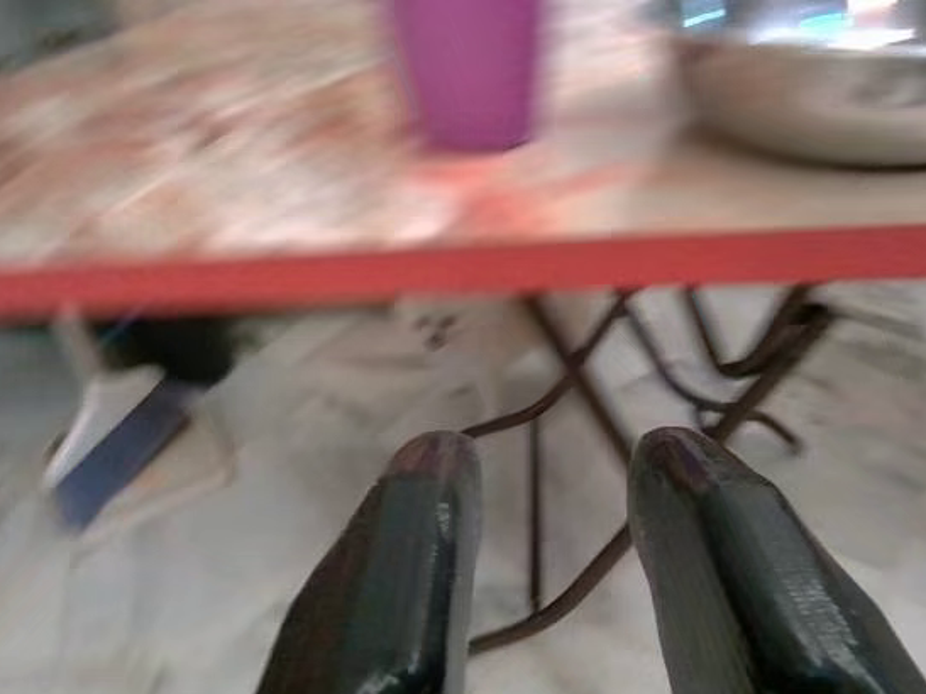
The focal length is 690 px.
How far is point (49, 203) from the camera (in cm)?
27.3
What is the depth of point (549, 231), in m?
0.218
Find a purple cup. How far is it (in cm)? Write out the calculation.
Position in the image: (464, 70)
Endpoints: (405, 76), (537, 76)
Size in the image = 537 - 405 = 132 px
True size ≈ 5.1 cm
Distance from the camera = focal length × true size / size in the image = 690 × 5.1 / 132 = 26.7 cm
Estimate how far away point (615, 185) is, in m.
0.246
